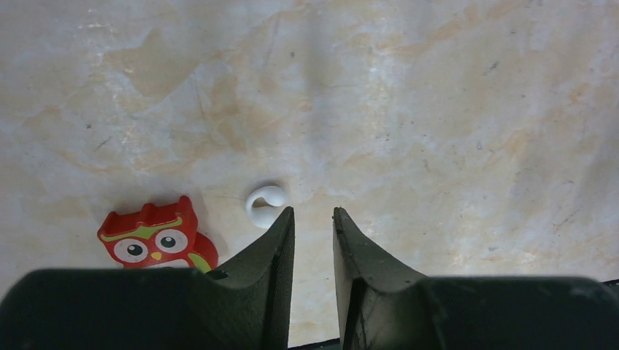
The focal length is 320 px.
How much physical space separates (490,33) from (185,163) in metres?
0.19

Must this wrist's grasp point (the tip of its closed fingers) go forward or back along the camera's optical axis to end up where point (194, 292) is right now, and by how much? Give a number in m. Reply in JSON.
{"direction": "back", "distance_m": 0.110}

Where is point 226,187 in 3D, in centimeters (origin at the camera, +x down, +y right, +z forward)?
(0.8, -5.4, 19.2)

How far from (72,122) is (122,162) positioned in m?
0.03

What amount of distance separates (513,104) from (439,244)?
11.7 centimetres

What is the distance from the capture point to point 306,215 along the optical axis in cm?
21.3

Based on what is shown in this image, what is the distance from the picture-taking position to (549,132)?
220 millimetres

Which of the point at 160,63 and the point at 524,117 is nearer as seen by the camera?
the point at 160,63

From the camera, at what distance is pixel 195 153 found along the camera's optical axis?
17.8 cm

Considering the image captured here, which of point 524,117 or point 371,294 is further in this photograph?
point 524,117

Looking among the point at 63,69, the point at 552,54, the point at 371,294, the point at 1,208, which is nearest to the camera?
the point at 371,294

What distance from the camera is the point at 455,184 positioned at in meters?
0.23

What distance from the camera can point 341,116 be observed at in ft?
0.61

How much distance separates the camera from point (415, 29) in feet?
0.56

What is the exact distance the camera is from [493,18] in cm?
17.4

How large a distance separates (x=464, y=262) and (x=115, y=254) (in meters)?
0.26

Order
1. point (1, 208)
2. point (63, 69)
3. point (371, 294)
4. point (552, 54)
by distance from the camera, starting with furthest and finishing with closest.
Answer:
1. point (552, 54)
2. point (1, 208)
3. point (63, 69)
4. point (371, 294)

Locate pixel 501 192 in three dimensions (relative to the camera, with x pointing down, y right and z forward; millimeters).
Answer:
(14, 142, 239)

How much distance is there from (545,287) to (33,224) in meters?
0.24

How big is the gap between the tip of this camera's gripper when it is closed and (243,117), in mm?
69

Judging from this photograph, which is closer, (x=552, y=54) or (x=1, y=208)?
(x=1, y=208)

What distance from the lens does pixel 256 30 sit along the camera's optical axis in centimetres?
15.5

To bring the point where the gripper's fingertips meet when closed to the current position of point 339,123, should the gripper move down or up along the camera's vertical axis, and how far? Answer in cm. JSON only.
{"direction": "up", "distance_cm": 5.0}

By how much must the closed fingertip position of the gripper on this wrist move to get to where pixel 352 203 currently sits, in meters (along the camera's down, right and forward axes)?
(0.000, 0.026, 0.067)

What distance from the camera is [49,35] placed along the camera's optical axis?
0.14m

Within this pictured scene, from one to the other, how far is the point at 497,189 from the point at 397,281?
20.4 centimetres

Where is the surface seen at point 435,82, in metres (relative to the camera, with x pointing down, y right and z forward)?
(-0.055, 0.071, 0.186)
